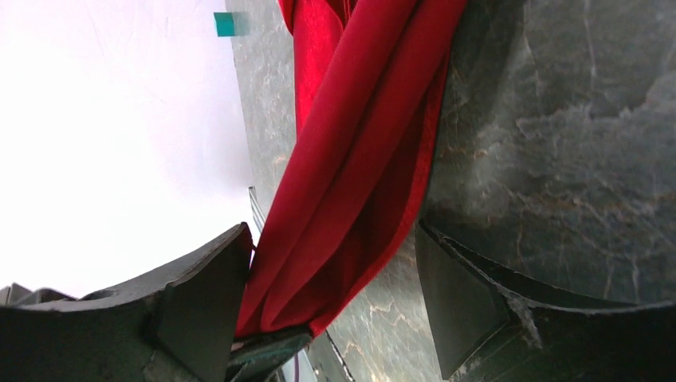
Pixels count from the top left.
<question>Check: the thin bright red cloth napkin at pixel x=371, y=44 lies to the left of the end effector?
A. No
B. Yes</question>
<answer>A. No</answer>
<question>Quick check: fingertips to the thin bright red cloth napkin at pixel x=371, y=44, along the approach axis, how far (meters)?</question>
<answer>0.019 m</answer>
